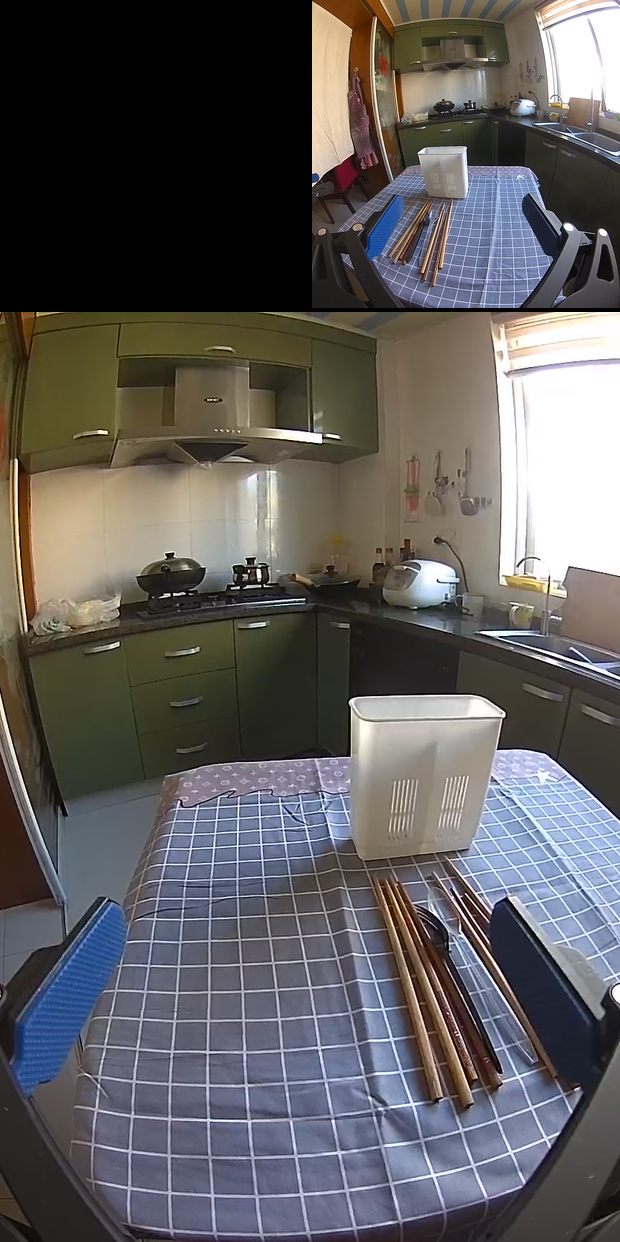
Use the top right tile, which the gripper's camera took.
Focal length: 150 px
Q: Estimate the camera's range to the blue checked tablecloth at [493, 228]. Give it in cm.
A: 32.9cm.
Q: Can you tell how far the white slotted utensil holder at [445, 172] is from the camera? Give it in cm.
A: 42.7cm.
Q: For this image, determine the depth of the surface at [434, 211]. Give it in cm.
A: 40.5cm.
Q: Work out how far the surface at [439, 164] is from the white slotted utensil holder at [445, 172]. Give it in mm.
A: 28mm.
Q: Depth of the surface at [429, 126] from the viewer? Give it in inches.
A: 73.9in.
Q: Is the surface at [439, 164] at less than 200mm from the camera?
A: No.
